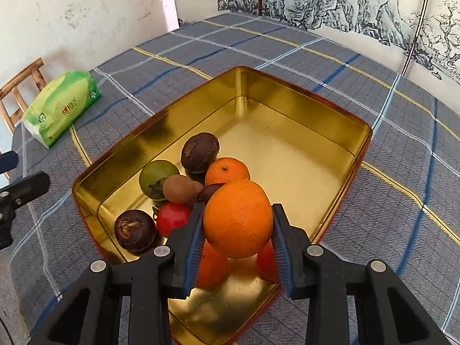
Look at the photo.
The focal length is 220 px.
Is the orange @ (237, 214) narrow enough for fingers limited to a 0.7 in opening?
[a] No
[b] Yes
[a] No

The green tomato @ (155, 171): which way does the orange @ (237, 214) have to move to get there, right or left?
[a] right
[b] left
[b] left

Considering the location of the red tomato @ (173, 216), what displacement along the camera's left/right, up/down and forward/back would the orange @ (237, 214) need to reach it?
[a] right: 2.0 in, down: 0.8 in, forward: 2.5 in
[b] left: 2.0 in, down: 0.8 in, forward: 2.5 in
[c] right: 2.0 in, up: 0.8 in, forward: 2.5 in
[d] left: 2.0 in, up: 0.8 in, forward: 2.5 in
[b] left: 2.0 in, down: 0.8 in, forward: 2.5 in

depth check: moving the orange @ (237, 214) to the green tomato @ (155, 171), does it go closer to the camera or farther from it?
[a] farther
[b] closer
[a] farther

